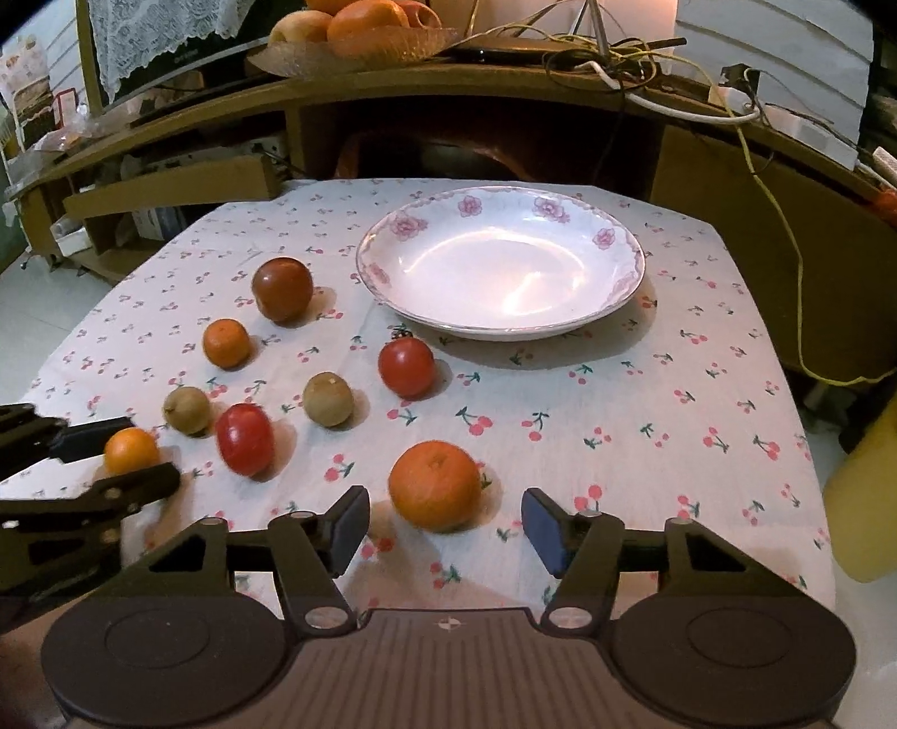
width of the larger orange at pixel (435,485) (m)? ~0.035 meters
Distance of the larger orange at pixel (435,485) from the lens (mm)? ~144 millimeters
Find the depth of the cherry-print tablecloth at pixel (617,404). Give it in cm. ~19.4 centimeters
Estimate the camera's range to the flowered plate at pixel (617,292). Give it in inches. ~8.5 inches
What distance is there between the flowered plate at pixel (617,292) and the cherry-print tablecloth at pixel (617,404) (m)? ~0.066 meters
